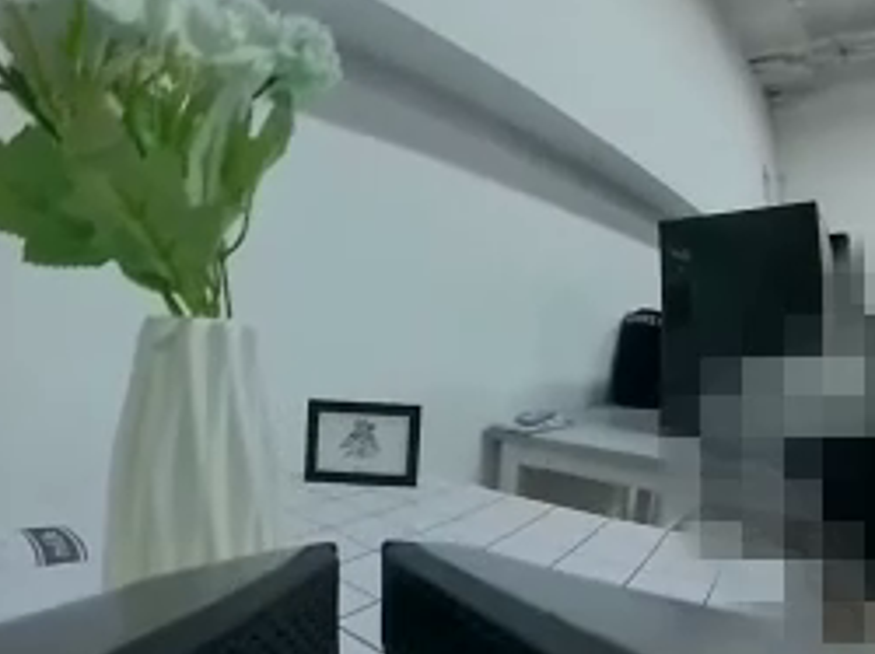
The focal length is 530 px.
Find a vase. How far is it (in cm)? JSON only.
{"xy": [190, 463], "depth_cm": 16.9}
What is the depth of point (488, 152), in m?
1.19
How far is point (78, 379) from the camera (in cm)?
61.6
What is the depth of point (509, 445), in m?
1.15
